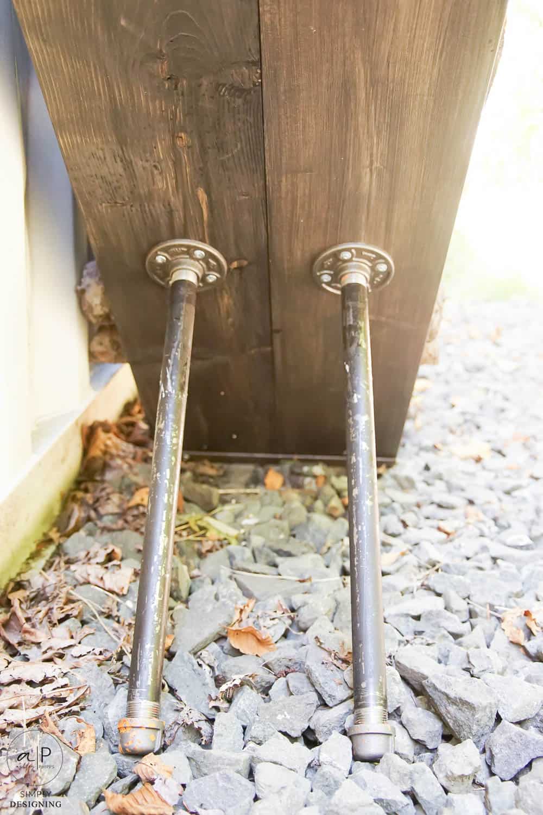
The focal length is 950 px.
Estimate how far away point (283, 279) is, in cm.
99.2
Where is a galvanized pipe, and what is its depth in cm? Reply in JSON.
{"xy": [364, 529], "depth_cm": 85.2}
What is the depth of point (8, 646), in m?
0.877
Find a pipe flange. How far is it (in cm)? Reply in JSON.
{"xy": [187, 257], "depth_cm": 96.7}
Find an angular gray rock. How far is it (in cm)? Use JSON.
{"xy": [463, 705], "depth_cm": 78.6}
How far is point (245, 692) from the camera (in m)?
0.837
